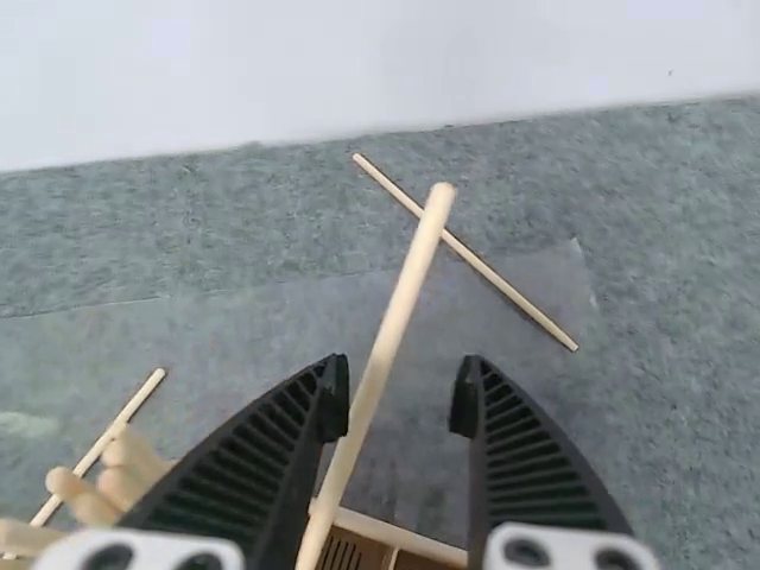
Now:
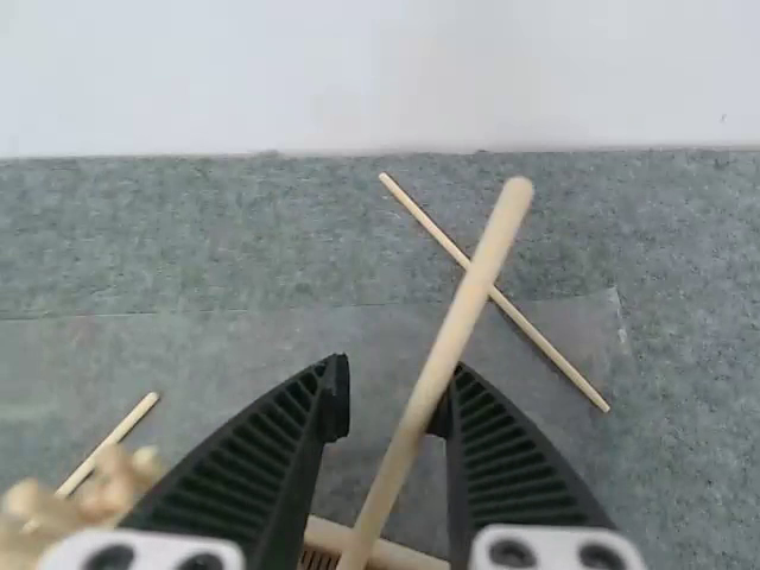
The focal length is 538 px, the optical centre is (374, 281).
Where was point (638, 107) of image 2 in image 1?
[588, 70]
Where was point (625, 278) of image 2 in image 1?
[588, 229]
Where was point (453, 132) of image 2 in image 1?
[418, 110]
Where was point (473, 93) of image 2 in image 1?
[432, 71]
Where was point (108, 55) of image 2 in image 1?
[94, 66]
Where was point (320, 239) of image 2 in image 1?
[302, 219]
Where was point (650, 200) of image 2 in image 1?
[607, 156]
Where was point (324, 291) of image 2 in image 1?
[310, 265]
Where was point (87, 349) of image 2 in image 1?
[98, 335]
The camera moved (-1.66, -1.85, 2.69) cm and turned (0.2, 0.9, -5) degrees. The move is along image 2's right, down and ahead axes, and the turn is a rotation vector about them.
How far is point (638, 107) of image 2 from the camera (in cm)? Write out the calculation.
Same point in image 1: (588, 70)
Lens distortion: small
Corrected for the turn = (588, 70) rotated by (-0.2, -0.9, 5) degrees = (595, 92)
Parallax in x = 595 - 638 = -43 px
Pixels from centre = 595 - 374 = 221 px
Depth = (focal length * move right - pixels from centre * move ahead) / parallax = (538 * (-1.66) - 221 * 2.69) / (-43) = (-893.08 - 594.49) / (-43) = -1487.57 / (-43) = 34.6 cm
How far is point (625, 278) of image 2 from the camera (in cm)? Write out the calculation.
Same point in image 1: (588, 229)
Lens distortion: small
Corrected for the turn = (588, 229) rotated by (-0.2, -0.9, 5) degrees = (582, 250)
Parallax in x = 582 - 625 = -43 px
Pixels from centre = 582 - 374 = 208 px
Depth = (focal length * move right - pixels from centre * move ahead) / parallax = (538 * (-1.66) - 208 * 2.69) / (-43) = (-893.08 - 559.52) / (-43) = -1452.6 / (-43) = 33.8 cm
